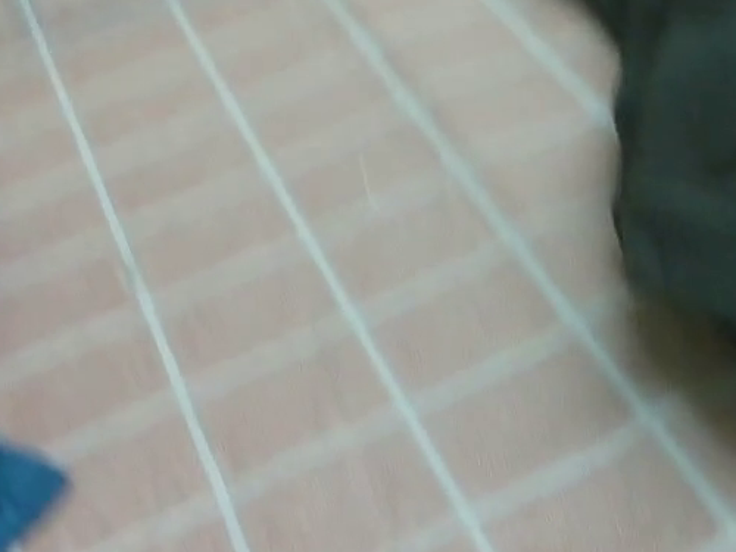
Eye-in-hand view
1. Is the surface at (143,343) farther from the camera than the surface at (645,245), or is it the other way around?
the surface at (143,343)
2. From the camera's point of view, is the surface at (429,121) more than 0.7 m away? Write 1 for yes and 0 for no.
0
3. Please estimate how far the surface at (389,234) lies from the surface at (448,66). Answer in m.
0.079 m
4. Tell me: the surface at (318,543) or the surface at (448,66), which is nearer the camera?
the surface at (318,543)
